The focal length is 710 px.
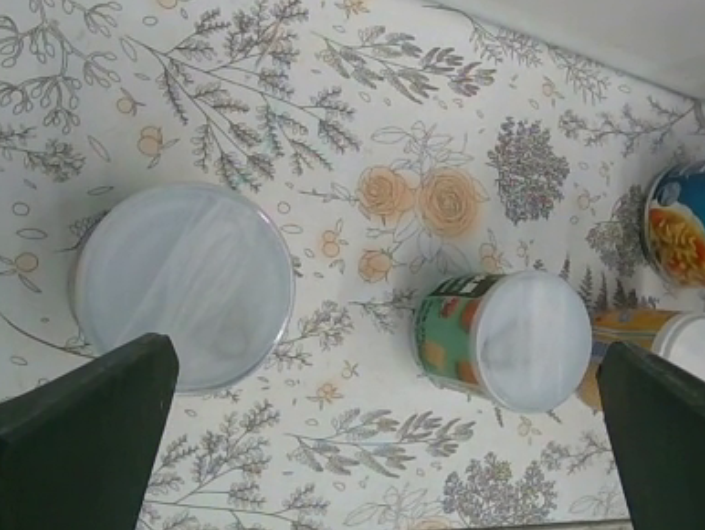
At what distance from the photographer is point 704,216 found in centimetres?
40.3

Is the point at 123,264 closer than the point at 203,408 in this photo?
Yes

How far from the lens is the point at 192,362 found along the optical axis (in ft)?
0.831

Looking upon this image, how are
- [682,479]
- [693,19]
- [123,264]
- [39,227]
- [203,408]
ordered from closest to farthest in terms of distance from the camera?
[682,479], [123,264], [39,227], [203,408], [693,19]

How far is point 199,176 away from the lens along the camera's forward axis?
13.31 inches

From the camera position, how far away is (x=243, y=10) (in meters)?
0.348

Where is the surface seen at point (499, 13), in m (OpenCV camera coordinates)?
(0.082, -0.139, 0.389)

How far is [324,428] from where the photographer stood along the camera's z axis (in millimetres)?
361

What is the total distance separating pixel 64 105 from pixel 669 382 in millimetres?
282

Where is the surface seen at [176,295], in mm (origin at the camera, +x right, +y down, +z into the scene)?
(-60, 10, 248)

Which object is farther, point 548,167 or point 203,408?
point 548,167

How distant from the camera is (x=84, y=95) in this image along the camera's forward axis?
0.318 m

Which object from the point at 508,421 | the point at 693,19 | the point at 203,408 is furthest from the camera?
the point at 508,421

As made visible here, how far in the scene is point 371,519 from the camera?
371 mm

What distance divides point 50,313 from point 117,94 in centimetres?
10.1

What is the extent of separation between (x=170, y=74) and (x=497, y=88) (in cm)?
18.4

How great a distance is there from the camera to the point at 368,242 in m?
0.373

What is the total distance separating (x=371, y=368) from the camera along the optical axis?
0.373 metres

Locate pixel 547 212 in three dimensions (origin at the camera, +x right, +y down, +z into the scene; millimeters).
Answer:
(117, -31, 421)

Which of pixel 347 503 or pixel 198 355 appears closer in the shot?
pixel 198 355

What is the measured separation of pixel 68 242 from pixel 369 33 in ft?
0.602

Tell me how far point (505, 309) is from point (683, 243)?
16.5 cm

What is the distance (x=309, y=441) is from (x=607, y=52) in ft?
0.930
